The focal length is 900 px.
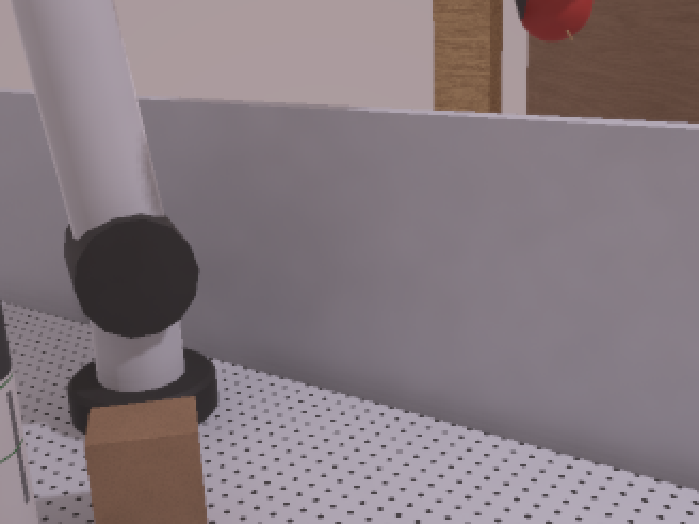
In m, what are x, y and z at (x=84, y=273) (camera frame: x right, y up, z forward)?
(-0.195, -0.009, 0.658)

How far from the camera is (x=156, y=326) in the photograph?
0.69 meters

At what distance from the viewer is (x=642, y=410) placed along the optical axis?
2.098 ft

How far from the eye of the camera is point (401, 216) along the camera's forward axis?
2.329 feet

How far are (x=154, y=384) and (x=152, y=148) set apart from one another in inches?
9.69

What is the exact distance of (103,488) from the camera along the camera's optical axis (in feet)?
1.78

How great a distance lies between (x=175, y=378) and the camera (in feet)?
2.40

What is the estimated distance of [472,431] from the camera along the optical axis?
70.6 centimetres

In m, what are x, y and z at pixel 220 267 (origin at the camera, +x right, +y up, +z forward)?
(-0.121, -0.005, 0.841)

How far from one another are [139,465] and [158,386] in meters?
0.18

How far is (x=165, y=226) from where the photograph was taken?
2.200ft

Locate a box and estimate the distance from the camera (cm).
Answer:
(145, 480), 54.7 cm

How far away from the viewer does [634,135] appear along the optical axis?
1.937 ft
